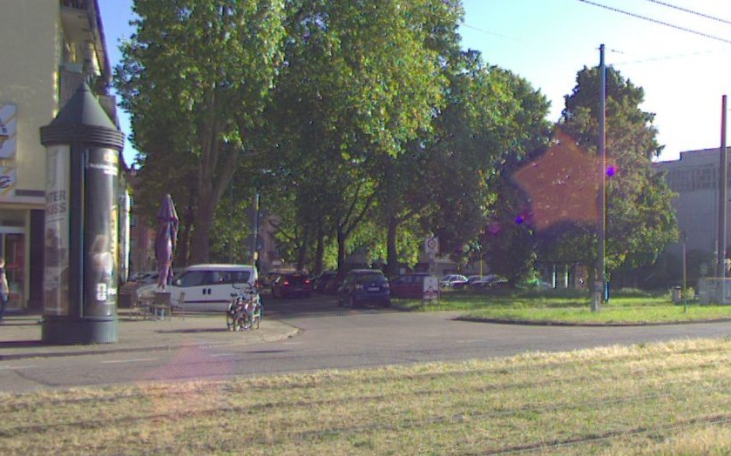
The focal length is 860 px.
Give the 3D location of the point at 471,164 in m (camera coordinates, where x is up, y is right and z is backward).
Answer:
(3.49, 6.12, -48.64)

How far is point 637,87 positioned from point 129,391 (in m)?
56.8

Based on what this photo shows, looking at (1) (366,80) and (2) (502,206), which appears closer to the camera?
(1) (366,80)

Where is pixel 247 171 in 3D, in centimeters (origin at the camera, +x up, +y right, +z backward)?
(354, -769, -5758)

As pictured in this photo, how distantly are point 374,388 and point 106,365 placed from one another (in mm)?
4907

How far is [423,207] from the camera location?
58312 mm

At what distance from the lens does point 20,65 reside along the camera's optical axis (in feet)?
87.4

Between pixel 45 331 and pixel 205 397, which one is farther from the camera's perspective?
pixel 45 331

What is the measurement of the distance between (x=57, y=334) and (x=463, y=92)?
36.5 meters

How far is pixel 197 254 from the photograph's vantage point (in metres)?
30.9

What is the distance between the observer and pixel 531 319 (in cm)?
2420

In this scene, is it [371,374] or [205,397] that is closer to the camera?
[205,397]

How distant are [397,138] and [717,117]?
58.1 ft

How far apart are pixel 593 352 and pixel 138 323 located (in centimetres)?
1180

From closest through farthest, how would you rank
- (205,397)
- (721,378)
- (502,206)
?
(205,397) < (721,378) < (502,206)

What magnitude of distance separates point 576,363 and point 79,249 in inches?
436

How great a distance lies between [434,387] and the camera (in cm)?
901

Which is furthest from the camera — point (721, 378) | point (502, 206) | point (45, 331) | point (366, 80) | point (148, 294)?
point (502, 206)

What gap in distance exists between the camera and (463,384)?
9222mm

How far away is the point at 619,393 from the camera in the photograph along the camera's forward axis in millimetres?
8838

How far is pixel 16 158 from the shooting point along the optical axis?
26461 mm

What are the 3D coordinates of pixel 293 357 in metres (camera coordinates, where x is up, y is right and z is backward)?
(-1.92, -1.10, -13.29)

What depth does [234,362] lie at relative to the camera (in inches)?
475
